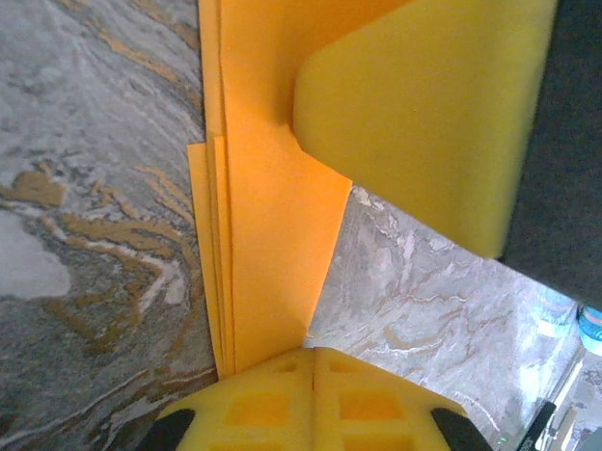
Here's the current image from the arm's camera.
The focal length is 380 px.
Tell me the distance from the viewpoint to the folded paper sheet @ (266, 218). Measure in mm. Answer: 73 mm
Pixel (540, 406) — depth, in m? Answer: 0.40 m
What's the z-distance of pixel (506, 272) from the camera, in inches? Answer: 8 in
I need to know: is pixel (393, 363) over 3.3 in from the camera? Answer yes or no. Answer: yes
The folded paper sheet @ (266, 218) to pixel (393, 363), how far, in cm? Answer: 8 cm
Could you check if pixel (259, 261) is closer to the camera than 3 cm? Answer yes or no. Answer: no
